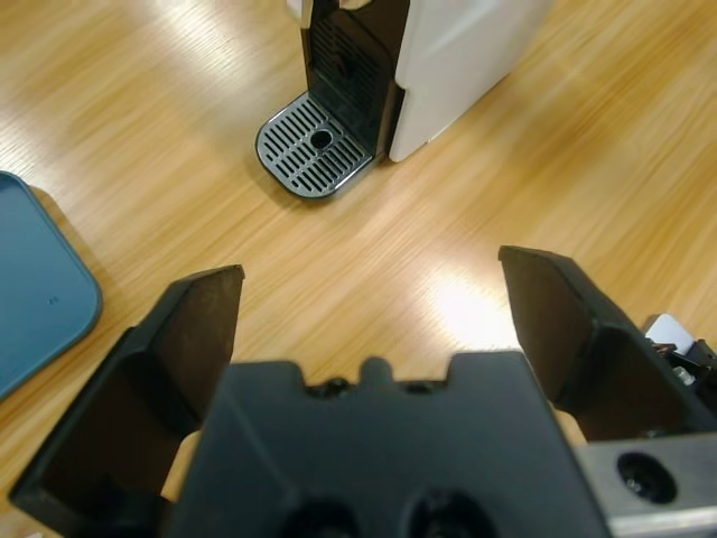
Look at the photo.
Of the white coffee machine and the drip tray at pixel (x=305, y=146), which is a longer way from the camera?
Answer: It's the drip tray.
Give your best guess for how wide the drip tray at pixel (x=305, y=146) is.
Answer: roughly 84 mm
